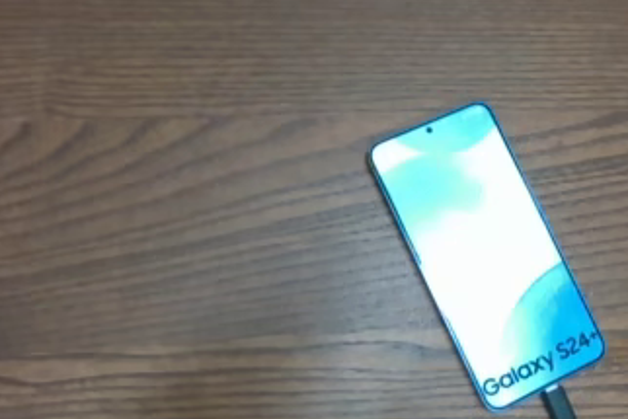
For the phone, the width is 75 mm.
The overall length of the phone works out to 157 mm.
